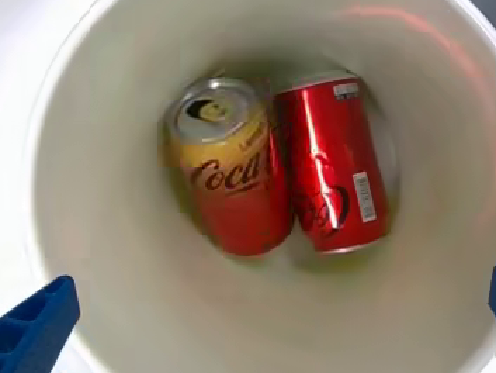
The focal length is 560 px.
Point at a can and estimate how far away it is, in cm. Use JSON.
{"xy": [228, 165], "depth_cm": 31.3}
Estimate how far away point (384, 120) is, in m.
0.39
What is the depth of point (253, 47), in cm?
34.0
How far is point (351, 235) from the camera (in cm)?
35.7
